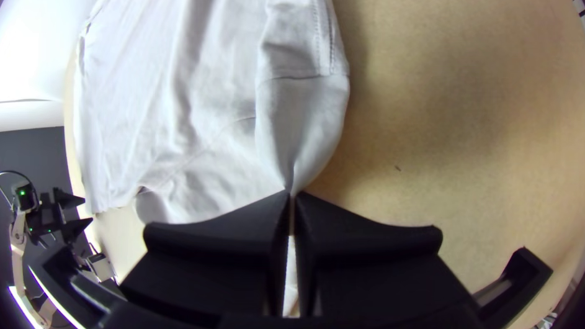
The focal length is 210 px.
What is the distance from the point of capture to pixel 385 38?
9.3 centimetres

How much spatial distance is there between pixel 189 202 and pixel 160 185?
4.4cm

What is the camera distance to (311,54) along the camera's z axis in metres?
0.095

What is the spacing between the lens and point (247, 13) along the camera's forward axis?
0.117m

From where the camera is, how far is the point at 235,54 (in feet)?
0.411

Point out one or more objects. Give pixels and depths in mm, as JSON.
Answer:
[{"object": "shirt", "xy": [305, 134], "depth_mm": 100}]

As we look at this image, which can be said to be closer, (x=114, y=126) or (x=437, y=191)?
(x=437, y=191)

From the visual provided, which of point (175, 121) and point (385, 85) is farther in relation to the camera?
point (175, 121)

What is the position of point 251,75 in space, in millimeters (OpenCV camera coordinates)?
(-26, -55, 124)

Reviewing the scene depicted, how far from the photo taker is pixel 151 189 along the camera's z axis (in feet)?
0.569

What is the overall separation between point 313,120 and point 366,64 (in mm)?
44

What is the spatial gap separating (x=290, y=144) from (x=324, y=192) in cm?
3.8

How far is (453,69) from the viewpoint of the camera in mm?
83

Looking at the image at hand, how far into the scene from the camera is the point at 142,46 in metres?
0.163

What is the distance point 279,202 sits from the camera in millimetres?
84

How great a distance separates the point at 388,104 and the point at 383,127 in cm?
1.2

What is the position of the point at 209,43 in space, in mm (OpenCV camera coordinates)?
(-62, -88, 131)

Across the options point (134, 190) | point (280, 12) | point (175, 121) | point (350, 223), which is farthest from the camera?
point (134, 190)
